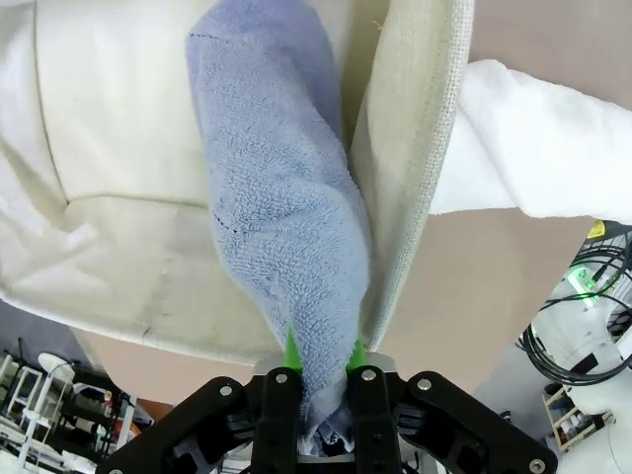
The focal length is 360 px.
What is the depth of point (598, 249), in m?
0.480
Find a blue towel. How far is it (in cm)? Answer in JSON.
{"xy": [290, 232], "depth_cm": 13.4}
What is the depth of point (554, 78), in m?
0.216
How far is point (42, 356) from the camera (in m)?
2.107
